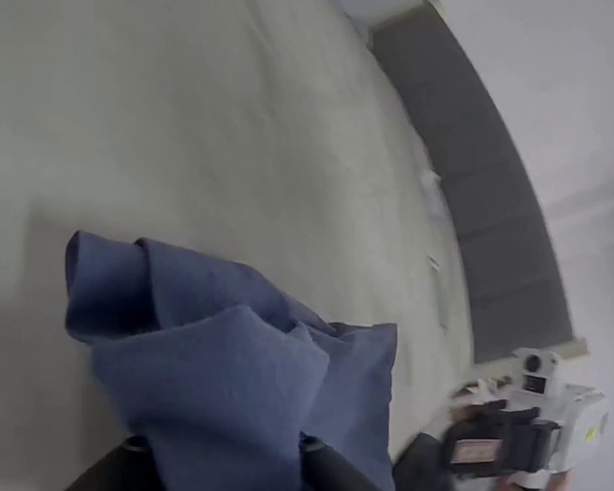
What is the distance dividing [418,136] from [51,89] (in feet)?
3.409

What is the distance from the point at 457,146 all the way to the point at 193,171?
3.255 feet

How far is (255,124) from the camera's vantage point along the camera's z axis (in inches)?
9.61

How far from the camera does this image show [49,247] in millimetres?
97

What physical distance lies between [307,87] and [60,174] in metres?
0.315

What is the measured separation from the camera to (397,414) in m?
0.370

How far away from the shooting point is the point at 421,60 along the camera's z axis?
108.5 centimetres

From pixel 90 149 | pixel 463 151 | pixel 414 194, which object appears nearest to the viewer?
pixel 90 149

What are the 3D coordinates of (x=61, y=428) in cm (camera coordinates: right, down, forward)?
(-7.1, 5.6, 8.4)

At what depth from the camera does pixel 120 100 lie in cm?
13.9

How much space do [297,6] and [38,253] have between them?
0.542 meters

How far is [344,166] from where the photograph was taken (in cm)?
39.9

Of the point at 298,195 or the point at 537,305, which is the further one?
the point at 537,305

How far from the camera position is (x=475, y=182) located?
3.155 feet

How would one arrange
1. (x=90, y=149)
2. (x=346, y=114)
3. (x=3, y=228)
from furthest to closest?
(x=346, y=114) > (x=90, y=149) > (x=3, y=228)

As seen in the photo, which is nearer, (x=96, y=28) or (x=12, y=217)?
(x=12, y=217)

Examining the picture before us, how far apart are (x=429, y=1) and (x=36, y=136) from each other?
1413 millimetres

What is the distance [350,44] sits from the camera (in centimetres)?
78.8

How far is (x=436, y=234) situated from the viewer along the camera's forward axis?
2.964 ft

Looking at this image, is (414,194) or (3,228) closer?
(3,228)

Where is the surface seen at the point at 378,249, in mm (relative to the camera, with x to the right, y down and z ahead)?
(83, 4, 429)

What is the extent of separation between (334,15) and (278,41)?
0.590 m

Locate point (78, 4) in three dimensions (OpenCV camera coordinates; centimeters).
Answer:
(-10.0, -11.8, 12.7)
